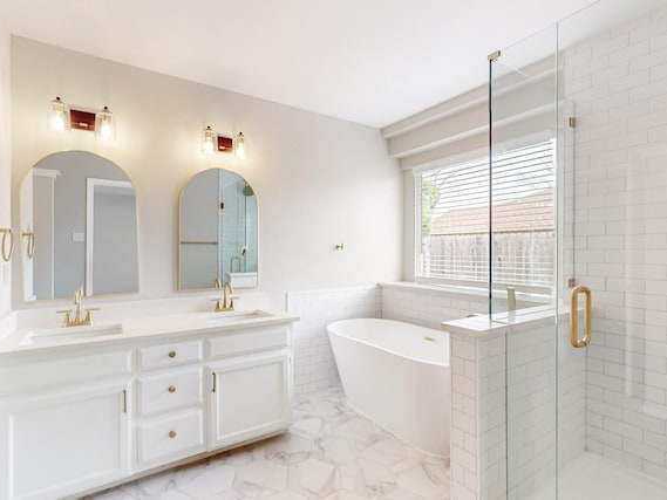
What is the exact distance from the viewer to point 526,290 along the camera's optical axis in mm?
1899

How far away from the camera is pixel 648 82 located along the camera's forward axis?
182 centimetres

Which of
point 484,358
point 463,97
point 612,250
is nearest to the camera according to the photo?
point 484,358

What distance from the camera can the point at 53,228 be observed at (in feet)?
7.65

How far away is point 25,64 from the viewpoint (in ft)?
7.36

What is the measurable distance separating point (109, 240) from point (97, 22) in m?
1.35

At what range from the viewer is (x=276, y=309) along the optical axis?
316cm

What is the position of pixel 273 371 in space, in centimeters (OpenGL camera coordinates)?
(-43, -87, -252)

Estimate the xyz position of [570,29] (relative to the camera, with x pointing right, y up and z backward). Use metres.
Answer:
(1.35, 1.25, -1.99)

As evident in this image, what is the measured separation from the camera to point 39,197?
2296 mm

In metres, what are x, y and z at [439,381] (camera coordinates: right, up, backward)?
(0.68, -0.84, -2.24)

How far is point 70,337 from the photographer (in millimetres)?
2211

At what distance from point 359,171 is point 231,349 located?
225cm

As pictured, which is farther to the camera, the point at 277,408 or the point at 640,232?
the point at 277,408

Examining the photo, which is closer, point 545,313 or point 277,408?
point 545,313

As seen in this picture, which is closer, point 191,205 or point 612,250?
point 612,250

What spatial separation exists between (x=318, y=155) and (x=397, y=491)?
2772mm

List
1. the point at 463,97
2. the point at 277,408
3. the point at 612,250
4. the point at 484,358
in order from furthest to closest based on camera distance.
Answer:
the point at 463,97 > the point at 277,408 > the point at 612,250 > the point at 484,358

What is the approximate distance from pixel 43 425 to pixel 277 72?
8.60ft

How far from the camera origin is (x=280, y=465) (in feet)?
7.39

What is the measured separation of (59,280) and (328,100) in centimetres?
248

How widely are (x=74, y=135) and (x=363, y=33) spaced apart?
202 centimetres

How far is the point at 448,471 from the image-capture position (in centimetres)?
217
